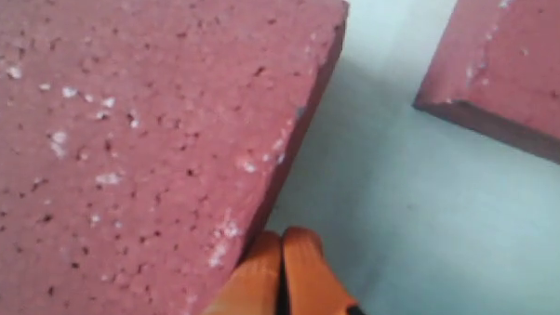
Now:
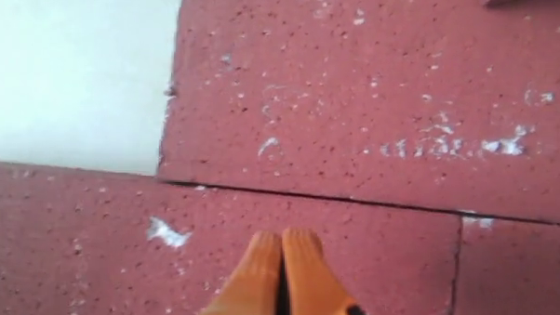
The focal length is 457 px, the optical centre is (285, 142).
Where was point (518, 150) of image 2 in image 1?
out of view
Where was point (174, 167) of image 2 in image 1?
[497, 89]
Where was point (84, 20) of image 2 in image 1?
out of view
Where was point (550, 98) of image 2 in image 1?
out of view
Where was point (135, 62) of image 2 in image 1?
out of view
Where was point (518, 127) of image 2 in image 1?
out of view
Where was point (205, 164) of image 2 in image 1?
[553, 100]
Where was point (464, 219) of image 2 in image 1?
out of view
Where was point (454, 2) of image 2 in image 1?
out of view
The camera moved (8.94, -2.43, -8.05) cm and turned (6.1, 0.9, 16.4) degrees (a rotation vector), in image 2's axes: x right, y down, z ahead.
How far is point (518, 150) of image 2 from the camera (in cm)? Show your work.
In image 1: out of view, so can't triangulate
Depth ≈ 18.2 cm
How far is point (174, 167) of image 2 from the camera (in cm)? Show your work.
In image 1: (497, 89)
Lens distortion: small
Corrected for the turn = (497, 89) rotated by (-6.1, -0.9, -16.4) degrees = (469, 82)
Shift in x = 469 - 174 = 295 px
Pixels from centre = 469 - 285 = 184 px
Depth = (focal length × move right - pixels from centre × move ahead) / shift = (457 × 8.94 - 184 × (-8.05)) / 295 = (4085.58 - (-1481.2)) / 295 = 5566.78 / 295 = 18.9 cm
